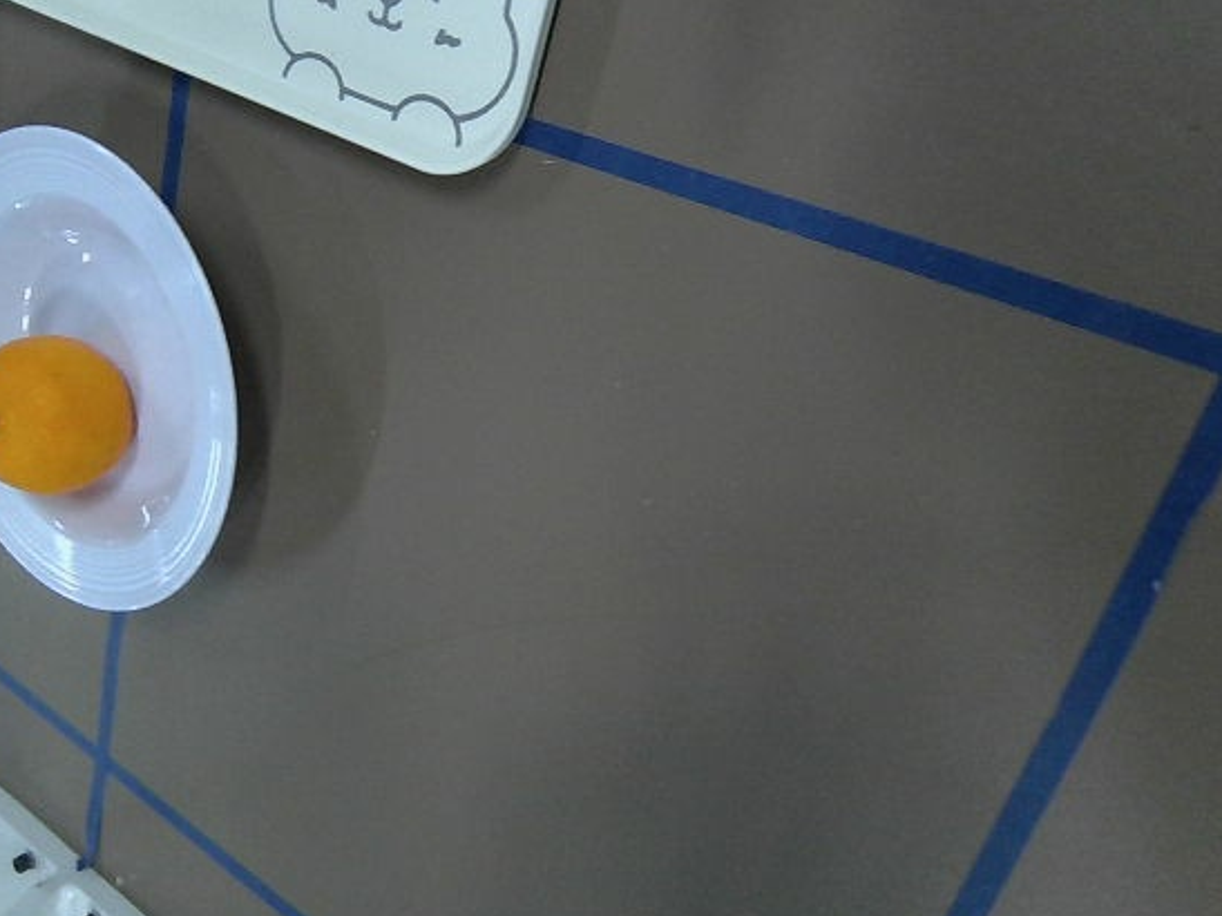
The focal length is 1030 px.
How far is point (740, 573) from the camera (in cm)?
34.3
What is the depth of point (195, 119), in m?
0.440
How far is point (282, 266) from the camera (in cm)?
42.8
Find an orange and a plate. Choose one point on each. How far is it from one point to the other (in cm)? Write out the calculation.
Orange: pixel (48, 401), depth ≈ 44.9 cm
Plate: pixel (48, 242), depth ≈ 48.2 cm
Difference across the image ≈ 7.5 cm
Depth difference = 48.2 - 44.9 = 3.3 cm
Distance = √(difference across the image² + depth difference²) = √(7.5² + 3.3²) = 8.2 cm
